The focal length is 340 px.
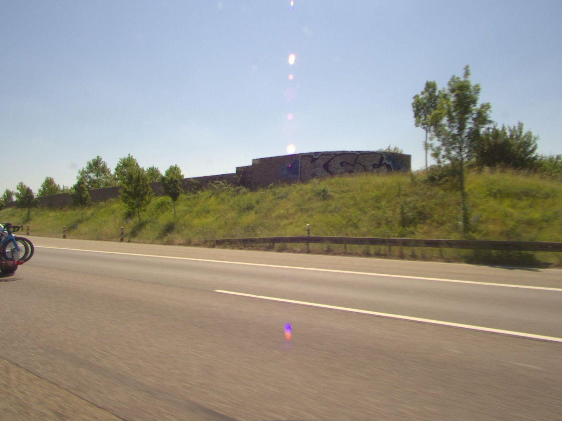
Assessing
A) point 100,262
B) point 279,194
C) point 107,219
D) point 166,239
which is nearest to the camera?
point 100,262

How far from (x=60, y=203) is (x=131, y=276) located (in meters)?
56.8

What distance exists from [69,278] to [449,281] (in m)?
9.76

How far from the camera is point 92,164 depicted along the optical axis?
6637 centimetres

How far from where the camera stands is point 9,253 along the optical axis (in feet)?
27.7

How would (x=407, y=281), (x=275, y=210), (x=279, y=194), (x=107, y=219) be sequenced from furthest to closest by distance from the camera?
(x=107, y=219) > (x=279, y=194) > (x=275, y=210) > (x=407, y=281)

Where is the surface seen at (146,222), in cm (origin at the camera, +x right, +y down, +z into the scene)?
(-1245, 111, 3205)

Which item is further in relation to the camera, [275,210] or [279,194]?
[279,194]

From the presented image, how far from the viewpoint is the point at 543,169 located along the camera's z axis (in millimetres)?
23009

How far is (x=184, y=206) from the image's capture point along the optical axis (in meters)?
31.8

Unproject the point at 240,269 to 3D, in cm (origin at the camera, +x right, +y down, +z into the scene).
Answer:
(-125, 176, 1065)

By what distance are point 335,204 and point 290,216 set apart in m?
3.06

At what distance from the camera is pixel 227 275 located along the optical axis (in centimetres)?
944

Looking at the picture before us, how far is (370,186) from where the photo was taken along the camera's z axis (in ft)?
71.9

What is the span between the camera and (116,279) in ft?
29.1

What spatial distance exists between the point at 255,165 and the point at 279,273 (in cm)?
2179

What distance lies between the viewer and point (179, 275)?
9.42 metres

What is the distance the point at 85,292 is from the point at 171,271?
127 inches

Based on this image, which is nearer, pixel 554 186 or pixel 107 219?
pixel 554 186

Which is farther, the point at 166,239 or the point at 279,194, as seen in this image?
the point at 279,194

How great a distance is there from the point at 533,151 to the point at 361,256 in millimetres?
17067

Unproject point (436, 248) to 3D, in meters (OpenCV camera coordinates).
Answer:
(5.93, 1.39, 13.05)

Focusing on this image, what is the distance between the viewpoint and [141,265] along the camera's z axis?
11741mm
